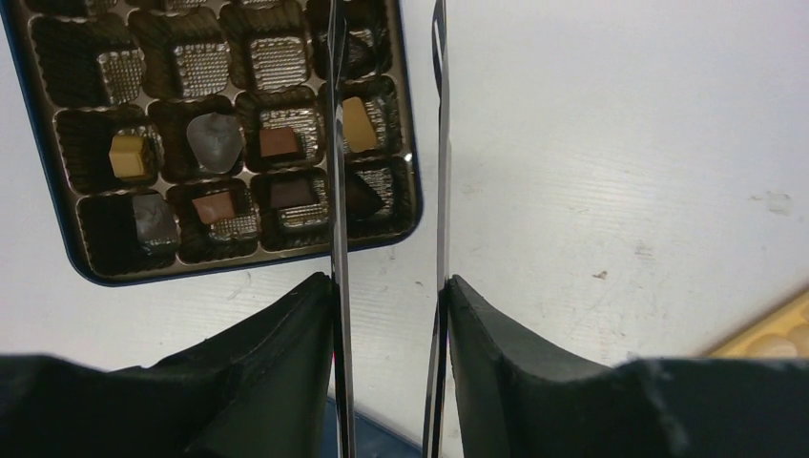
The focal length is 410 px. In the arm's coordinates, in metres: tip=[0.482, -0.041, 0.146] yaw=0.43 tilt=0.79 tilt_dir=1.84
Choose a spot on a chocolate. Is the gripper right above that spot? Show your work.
Chocolate: pixel (215, 205)
Spot straight below the gripper: (371, 248)
Gap right in the picture: about -0.084 m
Gap up in the picture: about 0.022 m
Picture right, in the arm's axes = (cos(yaw), sin(yaw)) = (cos(0.43), sin(0.43)) = (0.909, 0.417)
Picture up, in the arm's axes = (-sin(yaw), cos(yaw)) = (-0.417, 0.909)
Move = gap right * picture right + gap up * picture up = -0.084 * (0.909, 0.417) + 0.022 * (-0.417, 0.909) = (-0.086, -0.015) m
Target = tip + move = (0.482, -0.041) + (-0.086, -0.015) = (0.396, -0.056) m
Distance to move = sqrt((-0.086)^2 + (-0.015)^2) = 0.087 m
Lined up (within 0.02 m)? 0.087 >= 0.02, so no
